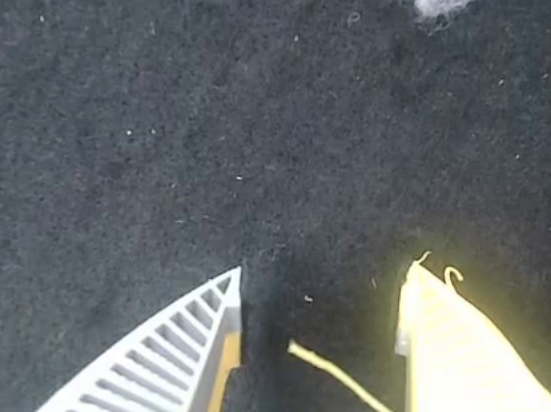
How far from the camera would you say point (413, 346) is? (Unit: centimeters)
11 centimeters
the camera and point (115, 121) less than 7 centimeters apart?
No
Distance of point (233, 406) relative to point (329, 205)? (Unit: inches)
2 inches
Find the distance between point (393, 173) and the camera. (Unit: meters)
0.16 meters
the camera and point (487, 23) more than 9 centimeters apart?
Yes
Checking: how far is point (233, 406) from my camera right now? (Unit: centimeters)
16 centimeters
